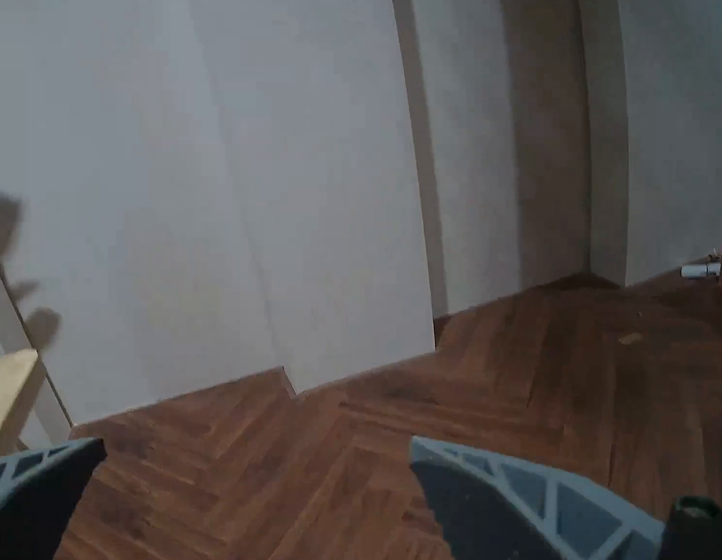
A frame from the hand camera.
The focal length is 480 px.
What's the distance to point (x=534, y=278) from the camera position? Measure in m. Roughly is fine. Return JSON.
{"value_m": 1.9}
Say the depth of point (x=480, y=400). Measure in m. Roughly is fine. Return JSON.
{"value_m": 1.4}
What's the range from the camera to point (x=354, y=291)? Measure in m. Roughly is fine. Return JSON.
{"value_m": 1.5}
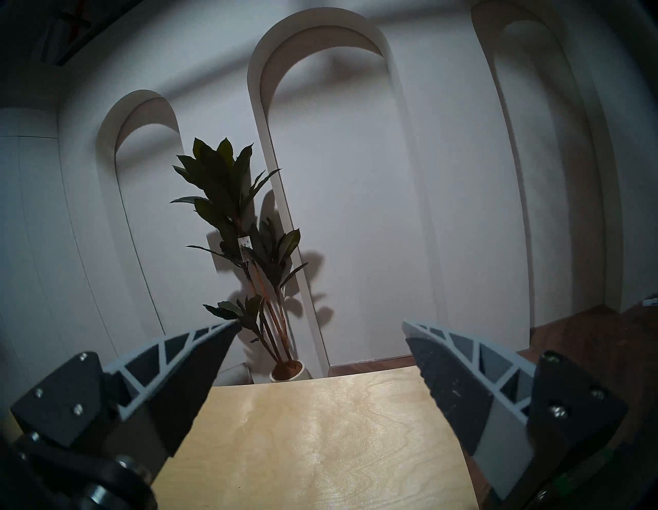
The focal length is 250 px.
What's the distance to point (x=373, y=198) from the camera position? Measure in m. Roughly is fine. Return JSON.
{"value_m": 1.5}
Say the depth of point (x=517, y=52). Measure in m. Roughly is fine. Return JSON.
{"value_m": 1.2}
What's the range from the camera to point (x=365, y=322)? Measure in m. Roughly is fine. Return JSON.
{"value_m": 1.7}
